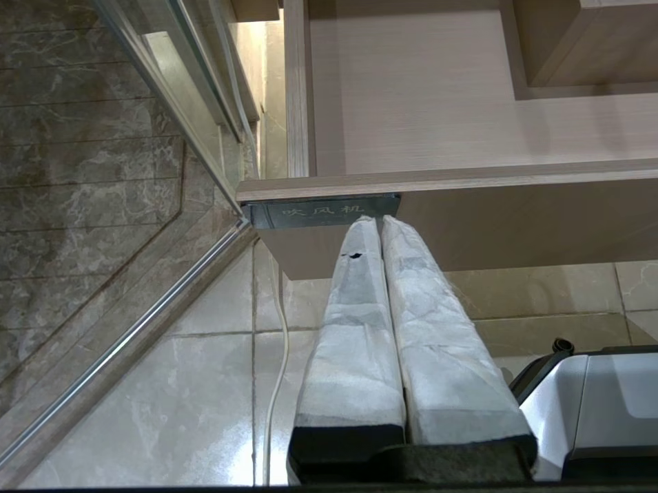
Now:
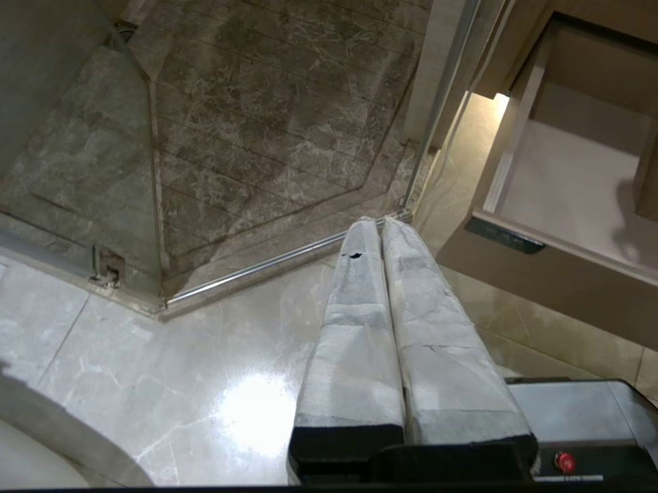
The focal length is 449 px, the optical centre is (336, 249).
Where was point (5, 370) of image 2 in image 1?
out of view
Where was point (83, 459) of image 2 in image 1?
out of view
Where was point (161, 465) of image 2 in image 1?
out of view
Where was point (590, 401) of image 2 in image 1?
out of view
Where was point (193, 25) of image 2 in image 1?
out of view
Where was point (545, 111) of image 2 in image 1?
out of view
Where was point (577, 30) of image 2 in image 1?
out of view
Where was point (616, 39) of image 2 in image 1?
out of view
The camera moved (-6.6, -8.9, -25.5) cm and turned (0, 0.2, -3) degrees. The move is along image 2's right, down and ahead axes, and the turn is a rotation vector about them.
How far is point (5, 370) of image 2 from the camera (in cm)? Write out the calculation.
Same point in image 1: out of view, so can't triangulate
Estimated depth ≈ 87.1 cm
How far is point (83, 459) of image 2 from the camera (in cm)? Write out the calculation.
Same point in image 1: out of view, so can't triangulate
Estimated depth ≈ 82.8 cm
